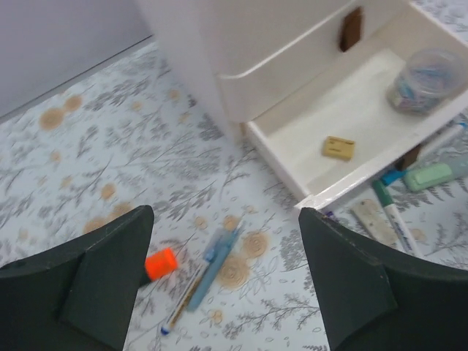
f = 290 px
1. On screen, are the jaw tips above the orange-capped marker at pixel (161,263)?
Yep
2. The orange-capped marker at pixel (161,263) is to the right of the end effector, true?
Nope
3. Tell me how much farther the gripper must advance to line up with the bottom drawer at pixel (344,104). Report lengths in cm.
Roughly 23.0 cm
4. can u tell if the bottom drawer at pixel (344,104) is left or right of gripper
Right
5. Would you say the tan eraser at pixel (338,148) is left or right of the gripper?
Right
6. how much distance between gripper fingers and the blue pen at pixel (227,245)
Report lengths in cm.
Roughly 19.4 cm
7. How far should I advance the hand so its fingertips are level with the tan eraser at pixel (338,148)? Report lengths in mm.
Roughly 163 mm
